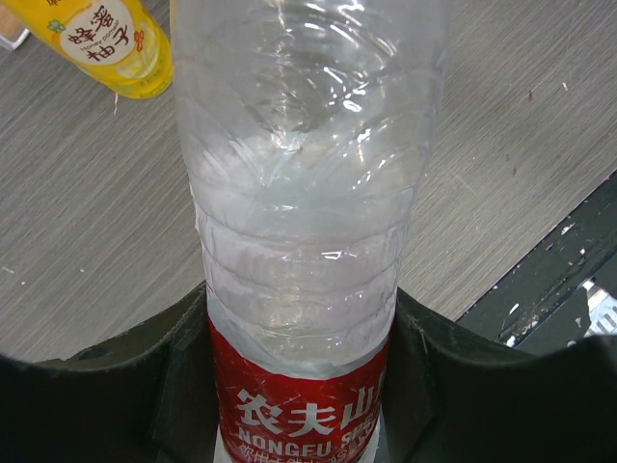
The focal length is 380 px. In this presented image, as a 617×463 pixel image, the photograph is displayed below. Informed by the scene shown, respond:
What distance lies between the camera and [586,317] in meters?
0.377

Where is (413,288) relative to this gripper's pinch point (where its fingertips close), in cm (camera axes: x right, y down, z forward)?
(10.4, 3.5, 21.7)

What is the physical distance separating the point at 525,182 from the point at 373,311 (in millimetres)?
341

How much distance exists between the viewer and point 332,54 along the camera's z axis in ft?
0.236

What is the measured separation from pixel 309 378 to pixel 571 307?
392 mm

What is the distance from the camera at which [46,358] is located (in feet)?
1.164

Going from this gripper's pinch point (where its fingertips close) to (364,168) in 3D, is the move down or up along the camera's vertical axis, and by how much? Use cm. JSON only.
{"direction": "up", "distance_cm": 3.2}

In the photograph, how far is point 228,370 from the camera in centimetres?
9.7

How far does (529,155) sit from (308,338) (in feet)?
1.186

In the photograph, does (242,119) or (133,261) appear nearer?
(242,119)

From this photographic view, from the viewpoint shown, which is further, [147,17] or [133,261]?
[133,261]

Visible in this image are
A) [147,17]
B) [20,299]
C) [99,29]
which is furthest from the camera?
[20,299]

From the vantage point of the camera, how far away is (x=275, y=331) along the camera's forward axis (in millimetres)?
85

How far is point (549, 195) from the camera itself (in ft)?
1.198

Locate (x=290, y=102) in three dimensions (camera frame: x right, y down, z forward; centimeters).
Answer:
(-0.4, -2.6, 7.5)

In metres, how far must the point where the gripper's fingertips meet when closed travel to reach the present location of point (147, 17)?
0.238

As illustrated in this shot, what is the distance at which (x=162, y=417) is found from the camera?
0.071 m

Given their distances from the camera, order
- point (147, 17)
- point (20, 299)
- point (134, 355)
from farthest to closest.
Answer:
point (20, 299), point (147, 17), point (134, 355)

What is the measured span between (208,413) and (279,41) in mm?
95

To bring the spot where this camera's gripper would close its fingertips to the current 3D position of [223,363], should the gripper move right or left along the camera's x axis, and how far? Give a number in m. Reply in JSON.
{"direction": "left", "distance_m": 0.019}

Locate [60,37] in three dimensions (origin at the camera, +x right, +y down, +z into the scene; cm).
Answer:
(-14.3, -11.3, 21.5)

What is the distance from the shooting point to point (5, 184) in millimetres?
340

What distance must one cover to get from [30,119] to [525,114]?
0.457m

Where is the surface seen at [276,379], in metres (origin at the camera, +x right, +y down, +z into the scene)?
(-0.008, 0.034, 0.088)

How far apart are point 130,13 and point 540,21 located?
0.354 m

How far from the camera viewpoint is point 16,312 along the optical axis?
35.0 centimetres

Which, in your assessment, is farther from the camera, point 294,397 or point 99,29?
point 99,29
